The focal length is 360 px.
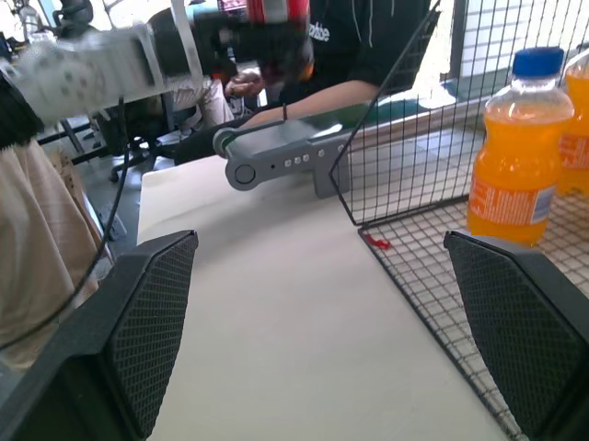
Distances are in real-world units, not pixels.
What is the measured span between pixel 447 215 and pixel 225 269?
22.9cm

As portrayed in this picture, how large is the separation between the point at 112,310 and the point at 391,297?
0.259m

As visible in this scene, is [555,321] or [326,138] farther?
[326,138]

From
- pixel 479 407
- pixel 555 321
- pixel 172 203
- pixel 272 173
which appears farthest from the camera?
pixel 172 203

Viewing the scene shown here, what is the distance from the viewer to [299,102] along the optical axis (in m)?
0.807

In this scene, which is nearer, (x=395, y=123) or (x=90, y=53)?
(x=90, y=53)

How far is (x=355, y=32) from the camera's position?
79.7cm

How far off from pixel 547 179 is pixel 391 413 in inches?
8.08

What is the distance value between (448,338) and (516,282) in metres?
0.201

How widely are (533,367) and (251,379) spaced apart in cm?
21.3

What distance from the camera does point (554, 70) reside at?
0.245 meters

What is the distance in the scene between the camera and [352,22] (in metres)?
0.790

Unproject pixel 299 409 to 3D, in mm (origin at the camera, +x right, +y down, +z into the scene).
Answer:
(5, 119, 226)

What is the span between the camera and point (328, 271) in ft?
1.077

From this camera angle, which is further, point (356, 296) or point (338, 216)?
point (338, 216)

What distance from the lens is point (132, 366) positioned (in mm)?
61

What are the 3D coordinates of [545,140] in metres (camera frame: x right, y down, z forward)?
(0.181, -0.057, 0.256)

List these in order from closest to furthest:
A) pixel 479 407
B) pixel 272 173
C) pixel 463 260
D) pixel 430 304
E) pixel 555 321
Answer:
1. pixel 555 321
2. pixel 463 260
3. pixel 479 407
4. pixel 430 304
5. pixel 272 173

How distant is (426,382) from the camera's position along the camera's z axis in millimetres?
226

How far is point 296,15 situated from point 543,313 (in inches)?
12.24

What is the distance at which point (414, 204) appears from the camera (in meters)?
0.390

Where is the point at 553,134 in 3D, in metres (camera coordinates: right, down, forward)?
(0.187, -0.061, 0.256)

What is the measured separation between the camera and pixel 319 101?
2.644 ft
